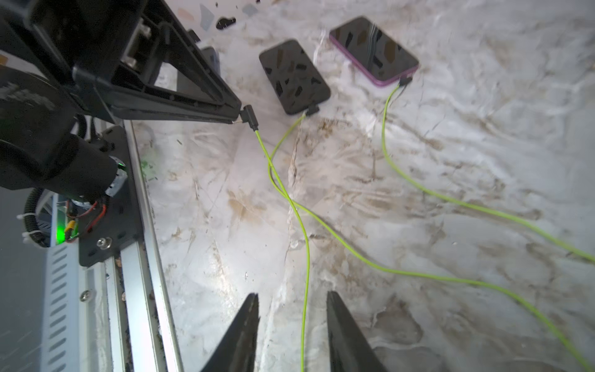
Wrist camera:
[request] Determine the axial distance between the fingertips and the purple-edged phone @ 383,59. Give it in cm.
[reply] Approx. 28.9 centimeters
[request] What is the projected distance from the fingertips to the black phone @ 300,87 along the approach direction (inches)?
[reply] Approx. 10.8 inches
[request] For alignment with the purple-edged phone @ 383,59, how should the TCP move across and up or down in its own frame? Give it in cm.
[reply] Right by 12.9 centimeters, up by 10.4 centimeters
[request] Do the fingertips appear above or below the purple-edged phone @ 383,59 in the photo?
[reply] Below
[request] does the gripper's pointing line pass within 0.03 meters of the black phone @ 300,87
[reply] No
